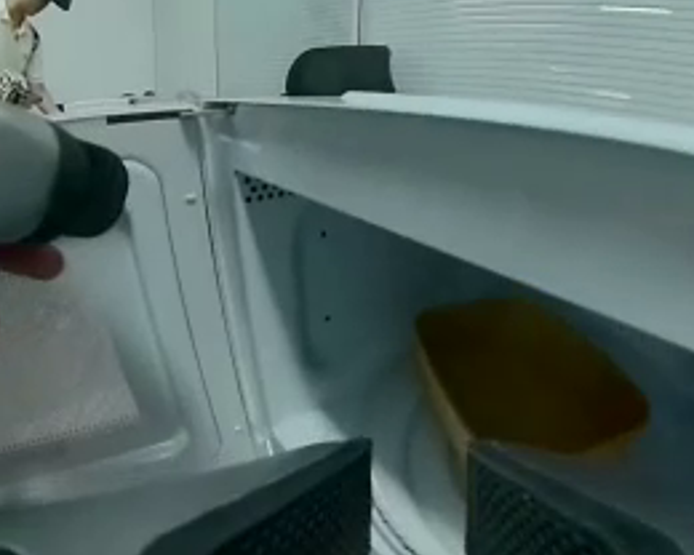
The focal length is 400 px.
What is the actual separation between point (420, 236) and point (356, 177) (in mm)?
28

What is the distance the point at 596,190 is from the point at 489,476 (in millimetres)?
70

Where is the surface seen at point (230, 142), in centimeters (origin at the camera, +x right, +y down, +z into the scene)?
(-5.7, -6.3, 18.6)

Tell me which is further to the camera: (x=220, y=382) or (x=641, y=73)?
(x=641, y=73)

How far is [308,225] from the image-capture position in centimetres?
23.7

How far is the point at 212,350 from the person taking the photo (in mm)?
232

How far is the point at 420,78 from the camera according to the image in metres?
1.021

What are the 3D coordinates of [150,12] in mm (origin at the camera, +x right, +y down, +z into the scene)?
(-1465, -1817, 2448)

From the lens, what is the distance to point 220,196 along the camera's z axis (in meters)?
0.199

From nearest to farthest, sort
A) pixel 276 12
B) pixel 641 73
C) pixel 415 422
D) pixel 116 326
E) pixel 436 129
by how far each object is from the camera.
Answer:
pixel 436 129 → pixel 116 326 → pixel 415 422 → pixel 641 73 → pixel 276 12

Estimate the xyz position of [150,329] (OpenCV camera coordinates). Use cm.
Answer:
(-10.8, 2.9, 22.0)

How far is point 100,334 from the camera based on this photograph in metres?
0.208

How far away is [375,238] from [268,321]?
0.093 metres

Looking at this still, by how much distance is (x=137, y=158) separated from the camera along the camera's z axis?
0.175 meters

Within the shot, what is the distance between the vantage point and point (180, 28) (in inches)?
84.41

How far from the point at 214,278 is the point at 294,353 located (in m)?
0.075

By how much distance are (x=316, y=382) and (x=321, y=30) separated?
1.345 m

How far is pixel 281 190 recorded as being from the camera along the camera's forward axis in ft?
0.696

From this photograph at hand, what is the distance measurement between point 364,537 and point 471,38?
3.473 feet

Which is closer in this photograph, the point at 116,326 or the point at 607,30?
the point at 116,326

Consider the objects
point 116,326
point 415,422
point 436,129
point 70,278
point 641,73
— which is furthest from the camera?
point 641,73

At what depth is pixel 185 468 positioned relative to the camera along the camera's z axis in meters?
0.252

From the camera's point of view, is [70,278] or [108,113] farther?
[70,278]
